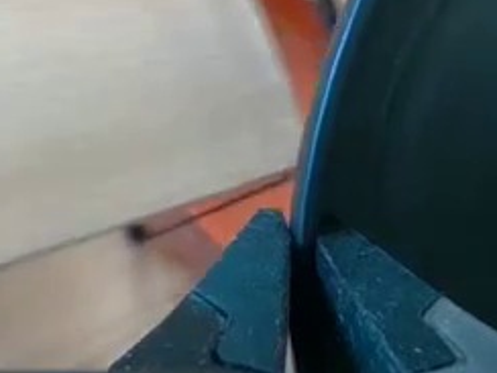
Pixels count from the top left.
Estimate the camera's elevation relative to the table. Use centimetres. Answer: 16.9 centimeters
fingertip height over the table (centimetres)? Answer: 8.5 centimeters
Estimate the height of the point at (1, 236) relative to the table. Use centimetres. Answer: 0.0 centimeters
